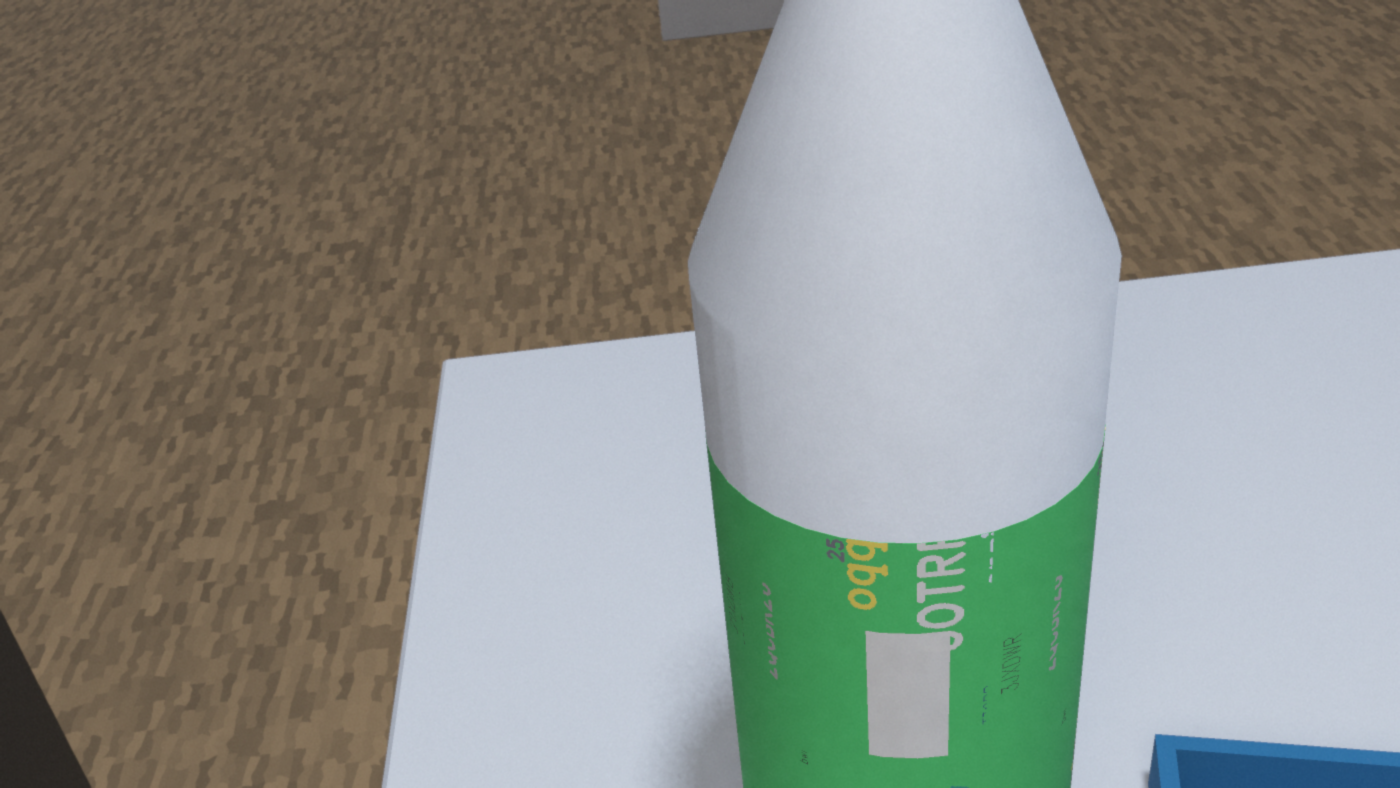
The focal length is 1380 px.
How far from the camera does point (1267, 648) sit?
0.41 m

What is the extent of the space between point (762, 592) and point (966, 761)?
0.174 feet

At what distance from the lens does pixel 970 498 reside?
0.23m

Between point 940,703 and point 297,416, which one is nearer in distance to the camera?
point 940,703

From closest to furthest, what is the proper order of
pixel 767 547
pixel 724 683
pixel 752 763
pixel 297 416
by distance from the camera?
pixel 767 547 < pixel 752 763 < pixel 724 683 < pixel 297 416

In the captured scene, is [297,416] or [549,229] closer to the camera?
[297,416]

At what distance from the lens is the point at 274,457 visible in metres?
2.14

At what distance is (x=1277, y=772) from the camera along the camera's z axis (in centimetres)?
35.5

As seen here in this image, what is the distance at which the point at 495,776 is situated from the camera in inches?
15.53

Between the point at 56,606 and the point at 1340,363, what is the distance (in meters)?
1.80

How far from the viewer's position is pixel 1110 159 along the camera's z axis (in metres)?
2.73

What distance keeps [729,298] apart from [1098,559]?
25.9 cm

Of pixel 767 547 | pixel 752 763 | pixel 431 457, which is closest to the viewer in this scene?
pixel 767 547

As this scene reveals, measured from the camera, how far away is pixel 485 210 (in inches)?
109.91

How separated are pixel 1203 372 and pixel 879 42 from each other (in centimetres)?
36.2

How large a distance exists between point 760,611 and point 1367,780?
0.19m

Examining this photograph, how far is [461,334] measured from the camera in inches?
94.46

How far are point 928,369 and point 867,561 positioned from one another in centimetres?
4.1

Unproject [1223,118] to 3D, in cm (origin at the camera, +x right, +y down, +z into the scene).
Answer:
(107.7, -56.7, 284.0)

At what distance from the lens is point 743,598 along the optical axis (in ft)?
0.88

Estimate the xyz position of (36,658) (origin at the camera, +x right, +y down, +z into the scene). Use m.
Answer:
(-0.872, 0.348, 1.815)

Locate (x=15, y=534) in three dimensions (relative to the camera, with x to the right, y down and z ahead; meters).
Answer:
(-1.012, 0.208, 2.040)
